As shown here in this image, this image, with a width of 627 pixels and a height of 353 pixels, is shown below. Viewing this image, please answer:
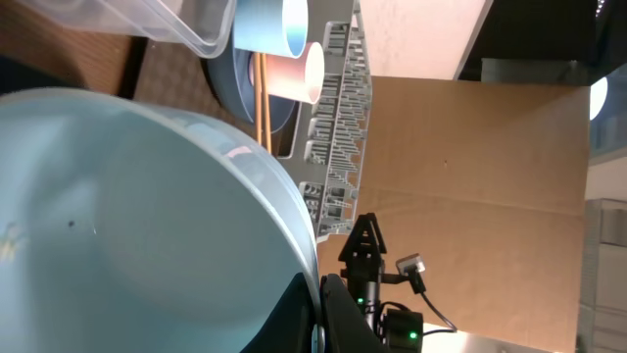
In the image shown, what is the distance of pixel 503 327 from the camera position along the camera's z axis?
1015mm

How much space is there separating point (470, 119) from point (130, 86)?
1117 millimetres

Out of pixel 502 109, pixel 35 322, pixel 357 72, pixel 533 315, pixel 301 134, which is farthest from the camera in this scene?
pixel 502 109

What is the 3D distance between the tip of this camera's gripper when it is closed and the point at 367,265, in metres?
0.408

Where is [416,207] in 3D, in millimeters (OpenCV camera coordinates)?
(353, 106, 1114)

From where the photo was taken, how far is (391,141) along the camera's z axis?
1.164 meters

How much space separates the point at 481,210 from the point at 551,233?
218 mm

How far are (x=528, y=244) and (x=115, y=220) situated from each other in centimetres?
119.9

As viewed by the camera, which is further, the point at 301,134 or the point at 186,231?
the point at 301,134

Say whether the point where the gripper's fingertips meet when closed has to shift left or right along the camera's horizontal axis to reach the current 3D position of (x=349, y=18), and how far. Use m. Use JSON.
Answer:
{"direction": "right", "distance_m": 0.059}

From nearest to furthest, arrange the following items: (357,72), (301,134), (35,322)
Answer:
(35,322) → (301,134) → (357,72)

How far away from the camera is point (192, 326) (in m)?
0.148

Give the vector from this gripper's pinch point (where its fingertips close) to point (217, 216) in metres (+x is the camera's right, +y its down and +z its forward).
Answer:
(-0.041, -0.017, 0.041)

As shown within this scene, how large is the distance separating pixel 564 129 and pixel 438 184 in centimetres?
44.3

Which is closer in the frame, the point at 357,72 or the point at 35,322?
the point at 35,322

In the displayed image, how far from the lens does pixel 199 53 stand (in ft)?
0.575

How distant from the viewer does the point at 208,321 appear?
14.8 cm

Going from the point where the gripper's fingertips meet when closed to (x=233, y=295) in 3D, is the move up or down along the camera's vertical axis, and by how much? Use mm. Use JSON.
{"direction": "down", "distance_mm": 21}

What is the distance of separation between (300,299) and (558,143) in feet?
4.161

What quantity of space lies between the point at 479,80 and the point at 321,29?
0.808 metres

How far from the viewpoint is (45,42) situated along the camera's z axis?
18.5cm

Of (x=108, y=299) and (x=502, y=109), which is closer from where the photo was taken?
(x=108, y=299)

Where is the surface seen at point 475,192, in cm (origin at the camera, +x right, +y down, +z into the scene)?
(54.4, 5.3, 108.0)

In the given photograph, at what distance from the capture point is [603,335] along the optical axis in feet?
6.412

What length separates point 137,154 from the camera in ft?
0.409

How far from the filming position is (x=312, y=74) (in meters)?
0.414

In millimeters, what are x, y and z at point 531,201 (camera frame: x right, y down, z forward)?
(710, 80, 1040)
